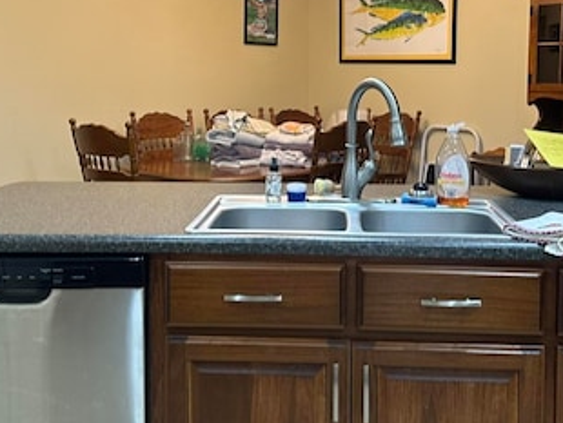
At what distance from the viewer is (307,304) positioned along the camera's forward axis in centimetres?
189

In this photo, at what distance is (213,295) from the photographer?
6.27ft

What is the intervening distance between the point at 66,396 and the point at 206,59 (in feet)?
12.5

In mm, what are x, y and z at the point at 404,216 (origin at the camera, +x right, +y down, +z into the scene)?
(347, 13, 2314)

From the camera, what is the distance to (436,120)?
5.23 m

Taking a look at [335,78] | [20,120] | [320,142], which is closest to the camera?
[320,142]

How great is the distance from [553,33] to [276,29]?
2.26 metres

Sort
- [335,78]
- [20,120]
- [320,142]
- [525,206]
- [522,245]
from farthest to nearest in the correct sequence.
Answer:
1. [335,78]
2. [20,120]
3. [320,142]
4. [525,206]
5. [522,245]

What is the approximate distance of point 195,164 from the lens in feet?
14.2

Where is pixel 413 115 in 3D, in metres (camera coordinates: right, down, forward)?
(0.87, -0.64, 5.33)

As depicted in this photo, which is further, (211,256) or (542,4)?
(542,4)

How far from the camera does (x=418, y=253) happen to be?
1.84 m

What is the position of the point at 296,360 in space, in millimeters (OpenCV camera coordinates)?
(36, 339, 1917)

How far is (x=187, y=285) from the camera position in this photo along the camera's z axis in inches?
75.4

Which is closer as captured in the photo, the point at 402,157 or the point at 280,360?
the point at 280,360

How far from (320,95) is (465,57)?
4.37 ft

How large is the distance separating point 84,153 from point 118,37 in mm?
1194

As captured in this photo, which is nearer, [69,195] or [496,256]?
[496,256]

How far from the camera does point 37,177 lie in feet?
15.9

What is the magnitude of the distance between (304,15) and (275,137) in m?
1.92

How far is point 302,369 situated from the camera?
6.31ft

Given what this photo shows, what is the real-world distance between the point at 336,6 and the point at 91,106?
1.94 metres

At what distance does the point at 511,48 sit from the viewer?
4.74 m
